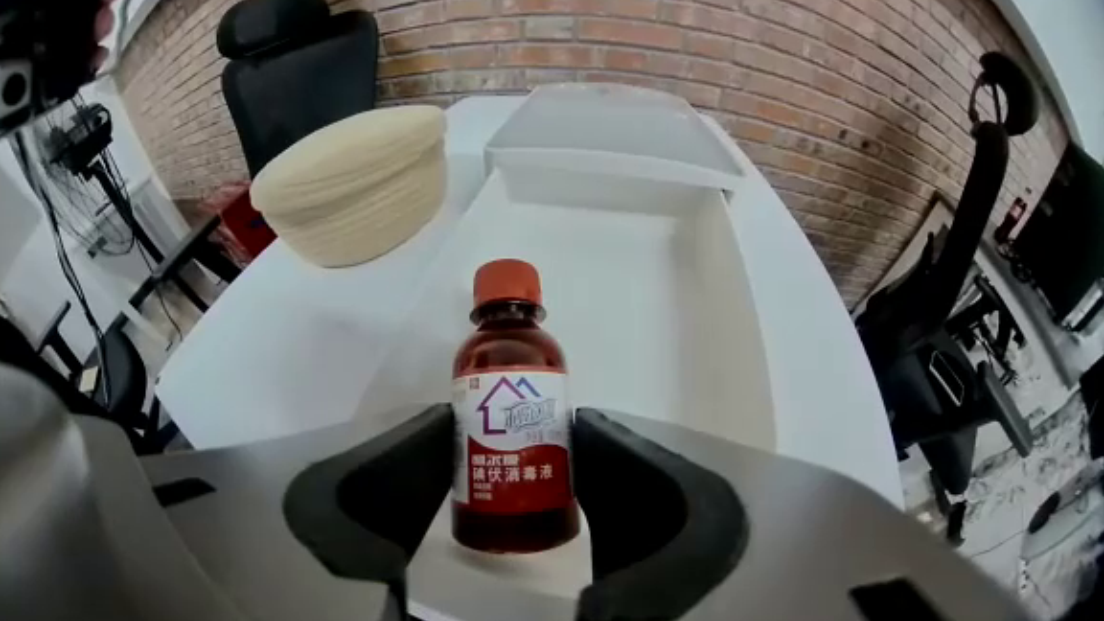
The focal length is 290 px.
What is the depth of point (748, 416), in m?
0.092
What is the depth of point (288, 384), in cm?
16.9
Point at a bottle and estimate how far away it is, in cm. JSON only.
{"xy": [514, 501], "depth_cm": 7.5}
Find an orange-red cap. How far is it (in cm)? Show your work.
Location: (501, 278)
Opposite edges: (473, 284), (538, 282)
Size in the image = √((538 − 473)² + (284 − 282)²) = 65 px
True size ≈ 2.5 cm
Distance = focal length × true size / size in the image = 290 × 2.5 / 65 = 11.2 cm
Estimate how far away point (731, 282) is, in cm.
13.7
